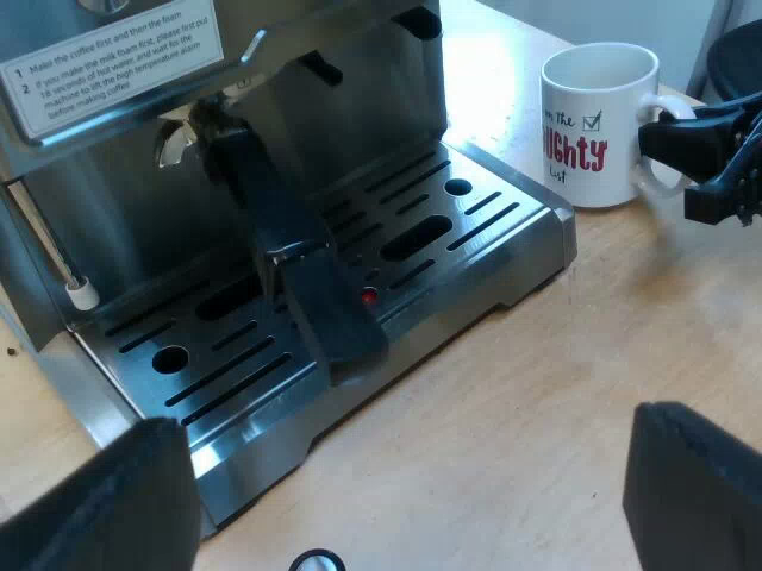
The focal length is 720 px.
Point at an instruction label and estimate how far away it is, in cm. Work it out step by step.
Position in the image: (86, 74)
Edge pixels: (13, 103), (218, 28)
Span in pixels = √((218 - 13)² + (103 - 28)²) = 218 px
True span ≈ 6.9 cm
Depth = focal length · true span / span in pixels = 720 · 6.9 / 218 = 22.8 cm
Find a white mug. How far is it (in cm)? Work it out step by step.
Position in the image: (597, 151)
Edge pixels: (618, 43), (618, 204)
Span in pixels = 204 - 43 = 161 px
True span ≈ 11.5 cm
Depth = focal length · true span / span in pixels = 720 · 11.5 / 161 = 51.4 cm
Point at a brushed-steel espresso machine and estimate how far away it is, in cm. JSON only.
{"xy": [247, 231], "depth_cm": 25.5}
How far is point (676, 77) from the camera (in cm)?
128.9
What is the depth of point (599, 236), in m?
0.54
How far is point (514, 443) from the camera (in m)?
0.42
